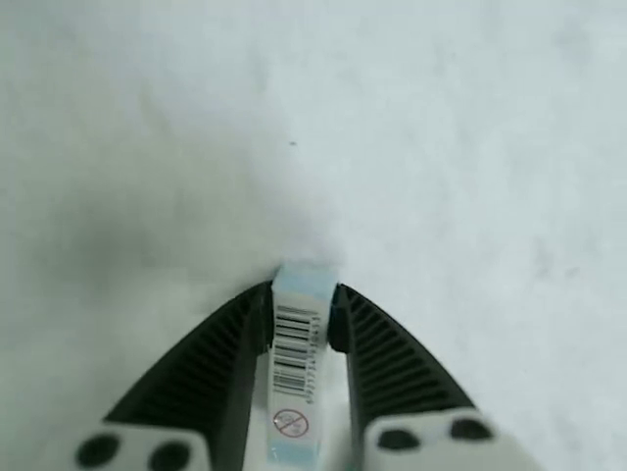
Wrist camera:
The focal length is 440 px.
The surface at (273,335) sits 0.13 m from the camera.
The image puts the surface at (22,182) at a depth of 0.14 m.
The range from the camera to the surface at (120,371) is 0.17 m.
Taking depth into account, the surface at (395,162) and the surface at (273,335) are 0.06 m apart.
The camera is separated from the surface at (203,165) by 0.14 m.
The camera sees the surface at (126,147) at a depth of 0.14 m.
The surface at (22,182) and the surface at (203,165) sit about 0.06 m from each other.
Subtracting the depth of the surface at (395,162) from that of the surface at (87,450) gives -0.06 m.
